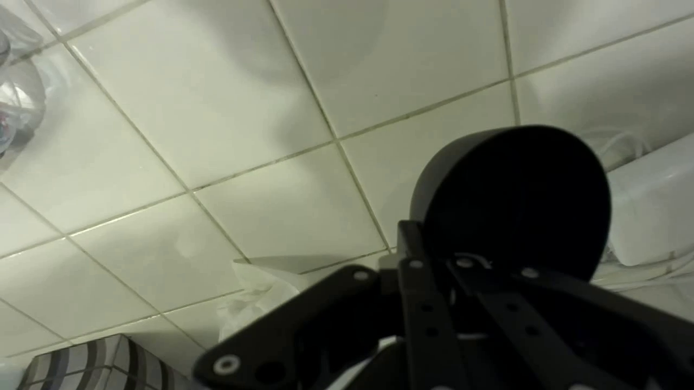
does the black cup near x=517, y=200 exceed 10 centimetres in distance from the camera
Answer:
yes
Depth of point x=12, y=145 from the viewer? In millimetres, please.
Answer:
249 millimetres
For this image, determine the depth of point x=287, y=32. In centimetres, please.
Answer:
21.2 centimetres
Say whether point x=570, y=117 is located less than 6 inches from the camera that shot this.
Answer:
no
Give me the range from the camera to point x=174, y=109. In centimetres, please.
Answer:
23.9 centimetres
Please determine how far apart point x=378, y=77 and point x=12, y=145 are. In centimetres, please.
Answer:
23.1 centimetres
